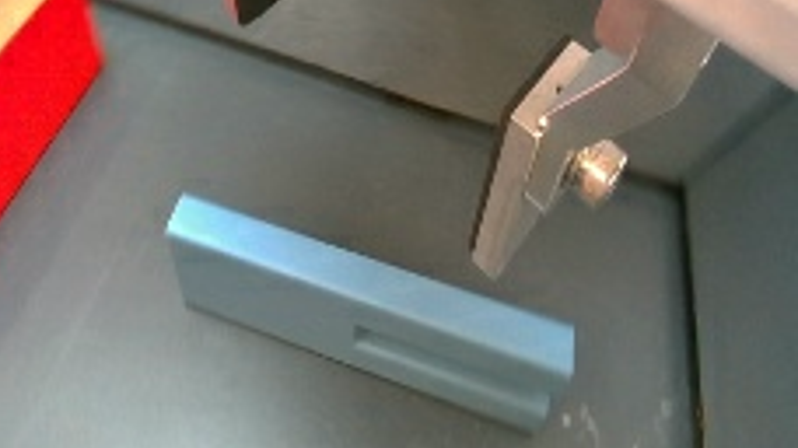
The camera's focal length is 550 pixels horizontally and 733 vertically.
How long is the bar at its longest point? Reply in plain English.
Judging from the image, the bar is about 146 mm long.
the bar, width
Reply in plain English.
The width across the bar works out to 39 mm.
For this image, determine the depth of the bar. Reply in plain English.
The camera's distance to the bar comes out to 195 mm.
